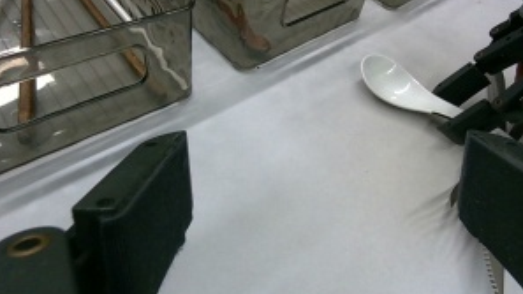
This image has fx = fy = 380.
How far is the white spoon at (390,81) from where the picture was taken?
12.0 in

